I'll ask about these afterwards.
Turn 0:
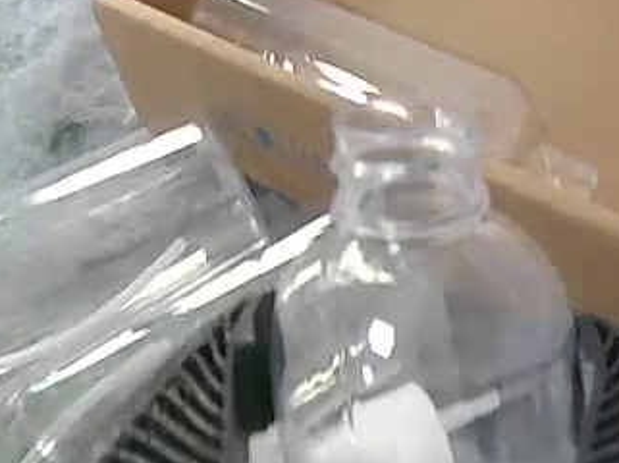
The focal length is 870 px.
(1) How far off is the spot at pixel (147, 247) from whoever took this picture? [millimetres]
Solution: 250 mm
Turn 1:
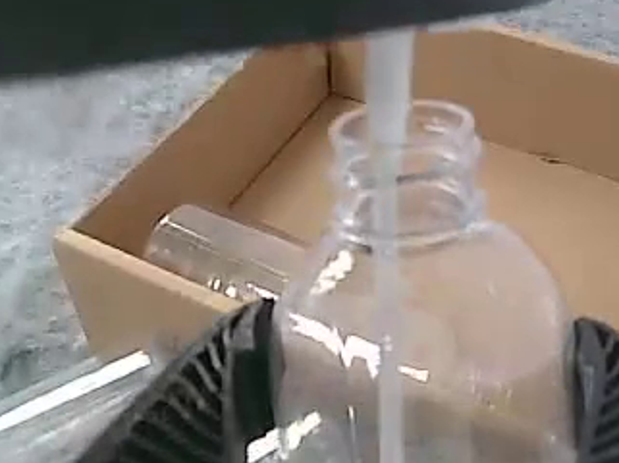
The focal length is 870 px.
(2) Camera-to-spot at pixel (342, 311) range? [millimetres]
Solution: 123 mm
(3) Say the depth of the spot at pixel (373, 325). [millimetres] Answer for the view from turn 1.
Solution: 121 mm
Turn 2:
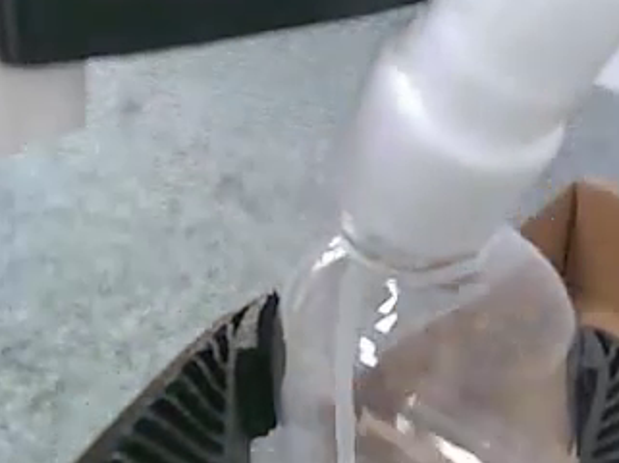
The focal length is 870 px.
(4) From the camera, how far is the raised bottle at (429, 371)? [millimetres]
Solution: 125 mm
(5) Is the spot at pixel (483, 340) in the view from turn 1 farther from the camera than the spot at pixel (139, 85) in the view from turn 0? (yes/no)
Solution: no
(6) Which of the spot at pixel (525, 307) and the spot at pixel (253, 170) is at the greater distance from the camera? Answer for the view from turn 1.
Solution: the spot at pixel (253, 170)
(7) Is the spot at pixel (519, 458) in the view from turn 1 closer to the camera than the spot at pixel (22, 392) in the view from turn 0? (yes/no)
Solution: yes
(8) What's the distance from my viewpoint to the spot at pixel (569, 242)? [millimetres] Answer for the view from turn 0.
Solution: 188 mm
